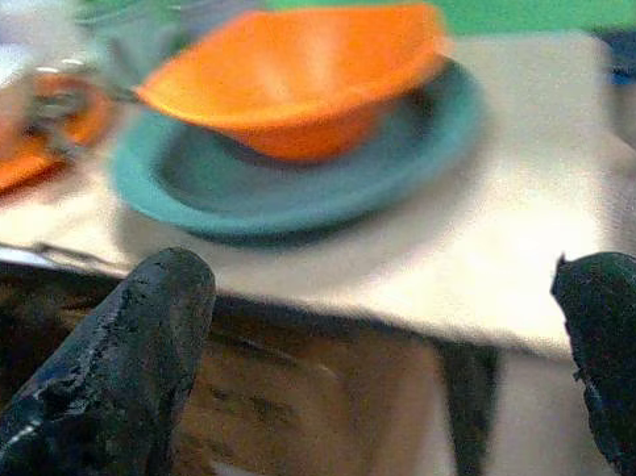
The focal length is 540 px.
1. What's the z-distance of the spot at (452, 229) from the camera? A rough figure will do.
Close to 278 millimetres.
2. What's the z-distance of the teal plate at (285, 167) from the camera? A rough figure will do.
Close to 346 millimetres.
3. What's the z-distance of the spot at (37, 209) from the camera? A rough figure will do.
Close to 389 millimetres.
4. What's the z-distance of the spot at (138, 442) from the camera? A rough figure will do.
Close to 69 millimetres.
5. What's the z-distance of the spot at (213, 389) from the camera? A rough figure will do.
Close to 552 millimetres.
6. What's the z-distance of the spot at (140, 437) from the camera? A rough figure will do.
Close to 69 millimetres.
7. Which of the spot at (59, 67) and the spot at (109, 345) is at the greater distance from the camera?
The spot at (59, 67), by depth.
